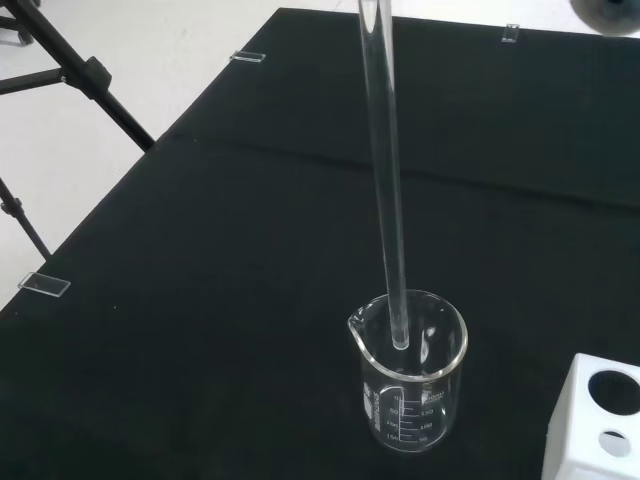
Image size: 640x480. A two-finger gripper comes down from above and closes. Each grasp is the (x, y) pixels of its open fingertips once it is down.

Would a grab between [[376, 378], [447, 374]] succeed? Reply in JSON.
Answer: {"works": false, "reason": "too_narrow"}

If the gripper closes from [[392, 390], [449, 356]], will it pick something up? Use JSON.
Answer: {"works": false, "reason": "too_narrow"}

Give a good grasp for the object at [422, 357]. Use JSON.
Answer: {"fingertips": [[336, 353], [477, 361]]}

